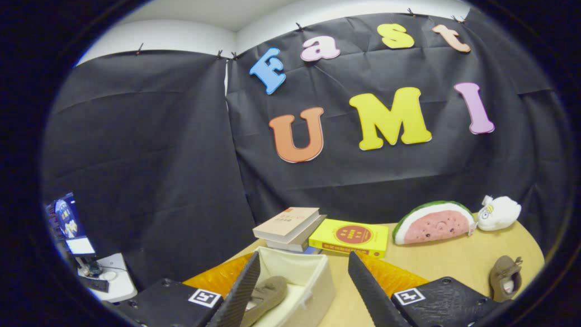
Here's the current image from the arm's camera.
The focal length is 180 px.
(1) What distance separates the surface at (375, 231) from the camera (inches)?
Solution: Close to 21.5 in.
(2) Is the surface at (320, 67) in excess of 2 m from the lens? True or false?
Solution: False.
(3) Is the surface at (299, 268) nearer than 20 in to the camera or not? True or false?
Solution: True.
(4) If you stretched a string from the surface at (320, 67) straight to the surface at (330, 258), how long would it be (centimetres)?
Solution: It comes to 104.2 cm.
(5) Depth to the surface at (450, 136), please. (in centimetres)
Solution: It's roughly 57.0 cm from the lens.
